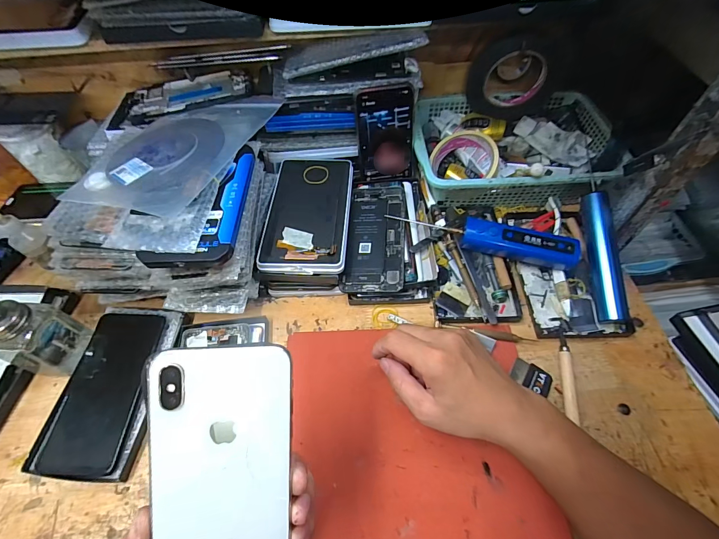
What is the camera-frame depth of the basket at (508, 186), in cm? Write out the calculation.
Edge pixels: (413, 142), (611, 137)
Real size across the line of sight ≈ 28.2 cm
Size in pixels = √((611 − 413)² + (142 − 137)²) = 198 px
Focal length ≈ 350 px
Distance from the camera = focal length × real size ÷ size in pixels = 350 × 28.2 ÷ 198 = 49.8 cm
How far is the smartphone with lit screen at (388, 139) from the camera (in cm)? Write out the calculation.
Edge pixels: (384, 87), (388, 179)
Real size across the line of sight ≈ 12.4 cm
Size in pixels = √((388 − 384)² + (179 − 87)²) = 92 px
Distance from the camera = focal length × real size ÷ size in pixels = 350 × 12.4 ÷ 92 = 47.2 cm
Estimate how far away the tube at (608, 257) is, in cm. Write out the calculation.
Edge pixels: (591, 192), (614, 323)
Real size across the line of sight ≈ 15.5 cm
Size in pixels = √((614 − 591)² + (323 − 192)²) = 133 px
Distance from the camera = focal length × real size ÷ size in pixels = 350 × 15.5 ÷ 133 = 40.8 cm
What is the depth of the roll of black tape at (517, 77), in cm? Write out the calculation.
Edge pixels: (466, 77), (562, 77)
Real size across the line of sight ≈ 13.7 cm
Size in pixels = 562 − 466 = 96 px
Distance from the camera = focal length × real size ÷ size in pixels = 350 × 13.7 ÷ 96 = 49.9 cm
